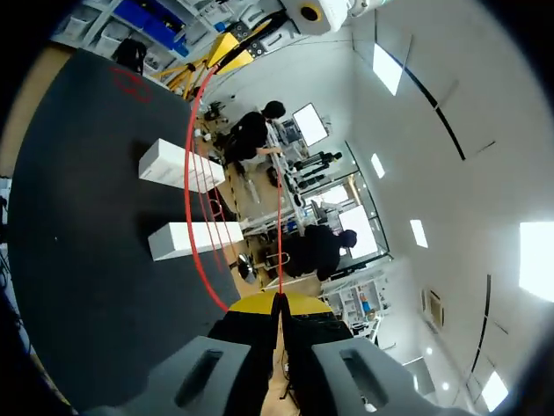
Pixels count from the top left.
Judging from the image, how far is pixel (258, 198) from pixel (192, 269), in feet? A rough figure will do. Approximately 9ft.
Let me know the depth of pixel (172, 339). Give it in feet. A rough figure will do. Approximately 1ft.
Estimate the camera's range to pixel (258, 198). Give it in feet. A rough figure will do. Approximately 10ft.
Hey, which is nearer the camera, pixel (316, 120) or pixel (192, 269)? Pixel (192, 269).
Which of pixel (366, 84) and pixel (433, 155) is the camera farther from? Pixel (366, 84).
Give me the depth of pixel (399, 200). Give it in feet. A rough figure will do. Approximately 12ft.
